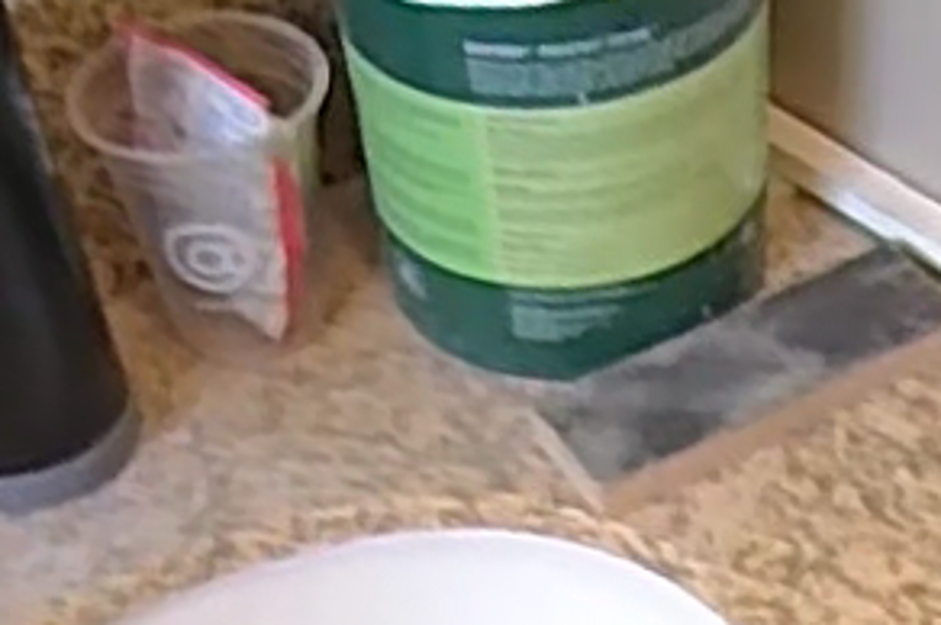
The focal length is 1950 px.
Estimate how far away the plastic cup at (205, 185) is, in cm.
79.2
